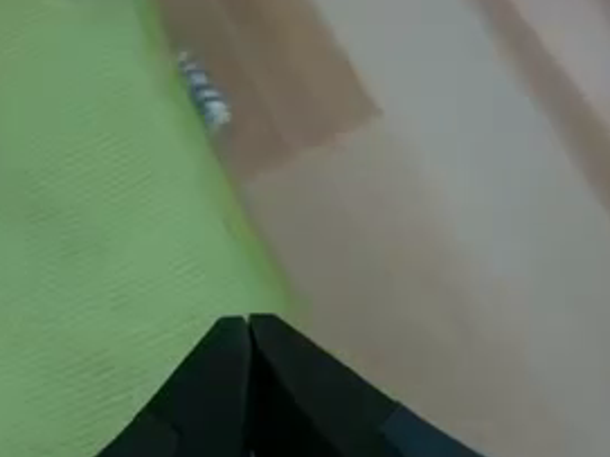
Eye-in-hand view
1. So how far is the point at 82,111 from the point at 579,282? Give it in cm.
12.1cm
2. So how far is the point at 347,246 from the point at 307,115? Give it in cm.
3.7cm
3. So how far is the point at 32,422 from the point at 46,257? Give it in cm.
3.7cm
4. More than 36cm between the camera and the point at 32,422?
no
